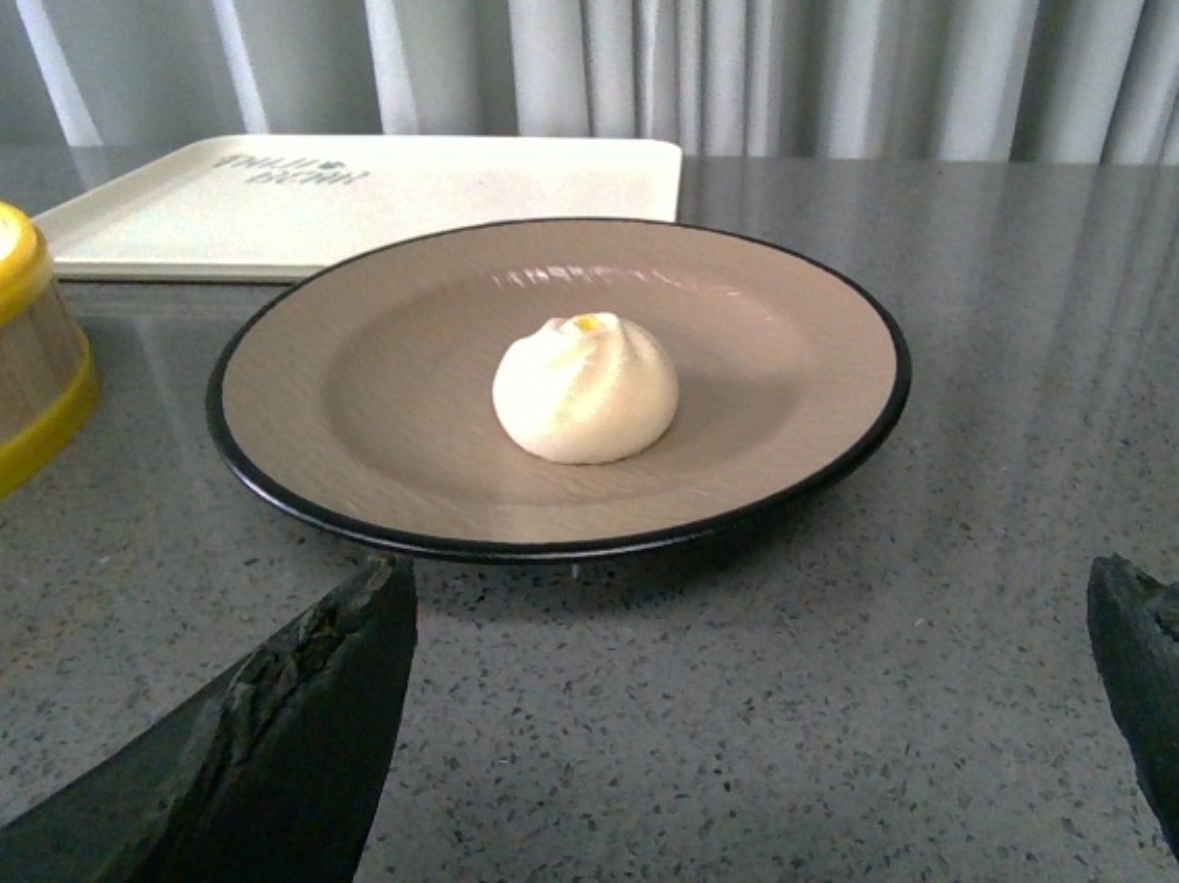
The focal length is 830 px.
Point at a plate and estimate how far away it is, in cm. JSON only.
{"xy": [348, 395], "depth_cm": 28.1}
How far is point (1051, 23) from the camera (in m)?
0.646
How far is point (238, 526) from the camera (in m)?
0.269
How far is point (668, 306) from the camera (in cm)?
35.3
